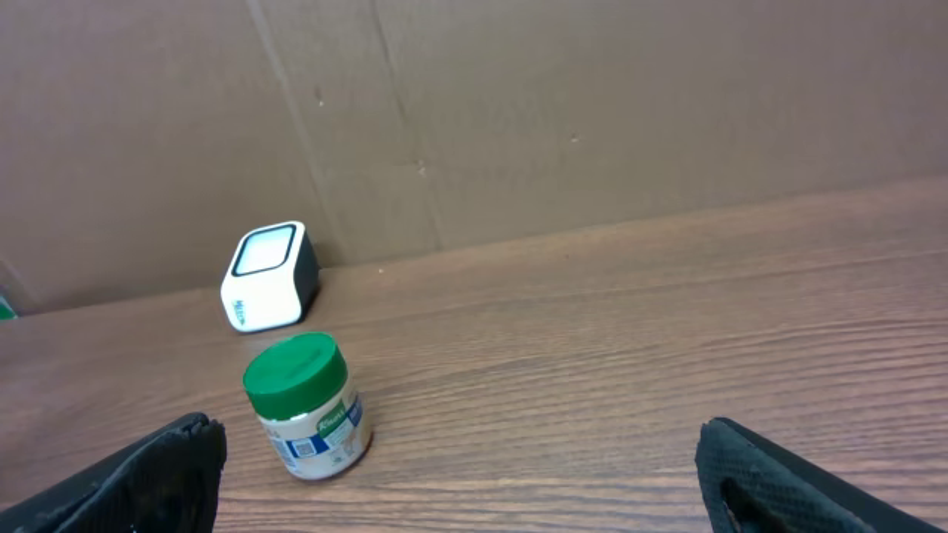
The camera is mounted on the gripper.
Q1. Can the hand, opened 3 centimeters, get around the green-lidded jar at x=298, y=384? Answer yes or no.
A1. No.

Q2. Give me the range from the camera to the green-lidded jar at x=298, y=384. [cm] Tell me briefly.
A2. 30.2 centimeters.

Q3. The green-lidded jar at x=298, y=384 length (cm)? Tell me briefly.
A3. Approximately 10.0 centimeters.

